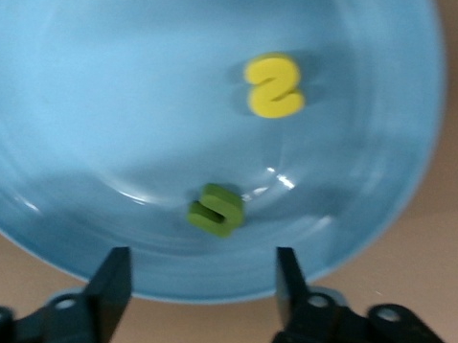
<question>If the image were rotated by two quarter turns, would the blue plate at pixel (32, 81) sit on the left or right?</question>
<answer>right</answer>
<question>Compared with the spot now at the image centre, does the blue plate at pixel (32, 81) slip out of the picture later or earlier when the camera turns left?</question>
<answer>later</answer>
